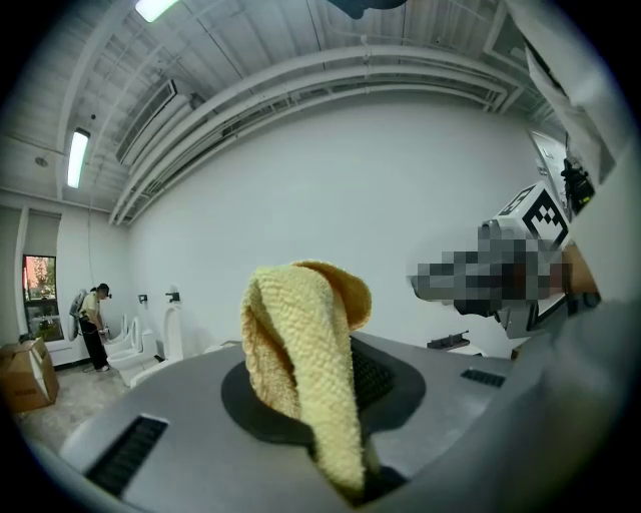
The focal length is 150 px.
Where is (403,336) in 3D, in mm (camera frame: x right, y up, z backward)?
(554, -535, -874)

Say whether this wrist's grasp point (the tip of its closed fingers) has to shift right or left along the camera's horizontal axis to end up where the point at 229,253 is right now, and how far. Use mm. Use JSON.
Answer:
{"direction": "left", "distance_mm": 771}

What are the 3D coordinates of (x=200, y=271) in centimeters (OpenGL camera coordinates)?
(-115.1, -14.0, -123.4)

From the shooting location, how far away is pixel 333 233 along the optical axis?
3.303 ft

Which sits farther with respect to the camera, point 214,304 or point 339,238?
point 214,304

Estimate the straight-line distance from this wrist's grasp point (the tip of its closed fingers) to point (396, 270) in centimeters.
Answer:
93.9

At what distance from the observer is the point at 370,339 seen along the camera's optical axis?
0.083 meters

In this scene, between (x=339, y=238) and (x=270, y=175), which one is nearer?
(x=339, y=238)

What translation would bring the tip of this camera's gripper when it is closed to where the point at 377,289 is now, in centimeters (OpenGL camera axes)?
(35.8, -15.7, -82.2)

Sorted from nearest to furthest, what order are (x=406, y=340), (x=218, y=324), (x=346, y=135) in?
1. (x=406, y=340)
2. (x=346, y=135)
3. (x=218, y=324)

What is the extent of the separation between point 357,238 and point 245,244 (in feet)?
2.793

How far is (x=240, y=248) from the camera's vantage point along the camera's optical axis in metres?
1.143

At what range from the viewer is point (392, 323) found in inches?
35.30

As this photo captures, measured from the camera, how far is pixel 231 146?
4.099 feet

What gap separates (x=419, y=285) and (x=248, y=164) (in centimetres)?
155.1

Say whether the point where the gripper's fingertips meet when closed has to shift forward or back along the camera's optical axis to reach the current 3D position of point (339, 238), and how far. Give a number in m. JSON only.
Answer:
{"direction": "forward", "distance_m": 0.887}

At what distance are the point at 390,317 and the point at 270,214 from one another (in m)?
1.118

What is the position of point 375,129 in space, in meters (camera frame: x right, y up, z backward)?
(0.447, 1.040, -0.986)

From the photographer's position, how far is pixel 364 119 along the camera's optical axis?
1.006 meters

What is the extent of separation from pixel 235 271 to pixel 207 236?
0.487m

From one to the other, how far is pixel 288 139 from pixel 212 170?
88.6cm

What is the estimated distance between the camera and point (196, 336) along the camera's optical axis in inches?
48.27

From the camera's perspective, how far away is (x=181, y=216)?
4.417ft

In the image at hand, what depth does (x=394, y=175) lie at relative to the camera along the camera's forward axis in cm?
94.7

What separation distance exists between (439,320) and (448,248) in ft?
1.605

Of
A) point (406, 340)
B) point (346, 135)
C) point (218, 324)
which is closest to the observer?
point (406, 340)

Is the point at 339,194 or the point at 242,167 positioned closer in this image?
the point at 339,194
